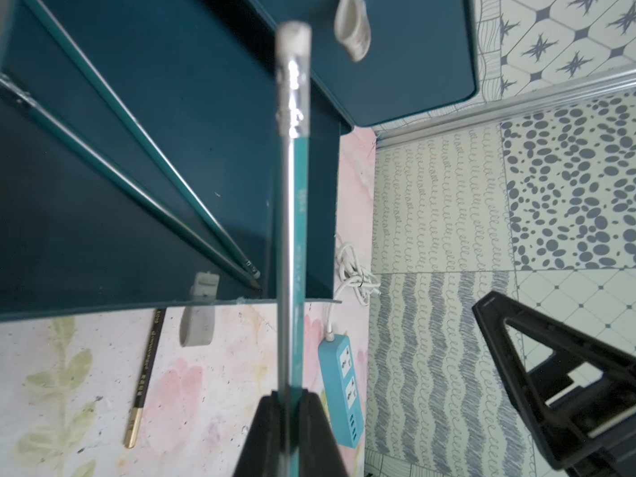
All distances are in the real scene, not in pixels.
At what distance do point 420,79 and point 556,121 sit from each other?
0.687 metres

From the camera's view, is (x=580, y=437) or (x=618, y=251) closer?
(x=580, y=437)

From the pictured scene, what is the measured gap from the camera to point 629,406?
15.7 centimetres

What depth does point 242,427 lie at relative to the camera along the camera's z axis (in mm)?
308

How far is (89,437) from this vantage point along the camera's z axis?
0.185m

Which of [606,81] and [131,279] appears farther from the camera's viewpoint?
[606,81]

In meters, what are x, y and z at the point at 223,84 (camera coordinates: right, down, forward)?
(-0.065, -0.098, 0.202)

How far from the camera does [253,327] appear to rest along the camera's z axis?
334 millimetres

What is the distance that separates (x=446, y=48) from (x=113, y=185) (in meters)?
0.171

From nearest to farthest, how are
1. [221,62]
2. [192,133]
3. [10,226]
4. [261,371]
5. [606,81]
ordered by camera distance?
[10,226] < [192,133] < [221,62] < [261,371] < [606,81]

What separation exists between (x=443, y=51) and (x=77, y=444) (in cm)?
30.0

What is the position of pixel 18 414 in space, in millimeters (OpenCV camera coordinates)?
(-171, 94, 155)

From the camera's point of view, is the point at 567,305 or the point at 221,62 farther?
the point at 567,305

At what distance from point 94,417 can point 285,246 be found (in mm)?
213

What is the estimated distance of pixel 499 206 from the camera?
2.238ft

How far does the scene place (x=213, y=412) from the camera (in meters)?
0.276

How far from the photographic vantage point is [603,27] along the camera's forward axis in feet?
1.847

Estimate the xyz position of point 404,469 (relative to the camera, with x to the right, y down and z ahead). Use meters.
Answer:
(0.167, 0.429, 0.617)

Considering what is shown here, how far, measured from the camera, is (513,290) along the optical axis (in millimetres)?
624

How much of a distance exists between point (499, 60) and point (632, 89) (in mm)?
252

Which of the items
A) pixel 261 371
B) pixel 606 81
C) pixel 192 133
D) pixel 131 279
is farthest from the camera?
pixel 606 81

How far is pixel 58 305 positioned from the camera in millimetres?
118

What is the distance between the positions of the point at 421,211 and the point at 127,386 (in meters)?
0.688
